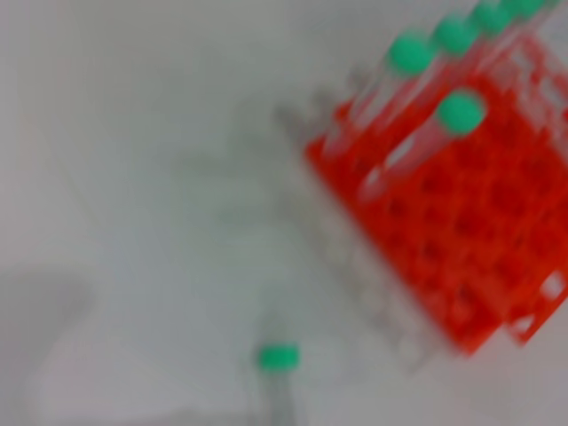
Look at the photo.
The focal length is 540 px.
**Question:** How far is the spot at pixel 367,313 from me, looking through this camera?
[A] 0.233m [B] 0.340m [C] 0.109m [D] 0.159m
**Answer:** [B] 0.340m

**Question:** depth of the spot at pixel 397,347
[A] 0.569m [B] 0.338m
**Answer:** [B] 0.338m

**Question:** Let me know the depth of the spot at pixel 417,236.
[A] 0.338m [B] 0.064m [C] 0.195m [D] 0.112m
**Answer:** [A] 0.338m

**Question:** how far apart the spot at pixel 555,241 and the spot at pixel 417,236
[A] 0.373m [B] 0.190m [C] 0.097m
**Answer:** [C] 0.097m

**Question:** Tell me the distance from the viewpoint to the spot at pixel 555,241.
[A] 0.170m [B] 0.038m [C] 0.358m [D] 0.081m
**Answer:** [C] 0.358m

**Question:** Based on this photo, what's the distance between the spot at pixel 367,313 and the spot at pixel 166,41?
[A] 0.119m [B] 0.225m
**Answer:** [B] 0.225m

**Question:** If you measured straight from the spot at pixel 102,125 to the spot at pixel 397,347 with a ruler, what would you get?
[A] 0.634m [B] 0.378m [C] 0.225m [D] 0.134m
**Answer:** [C] 0.225m

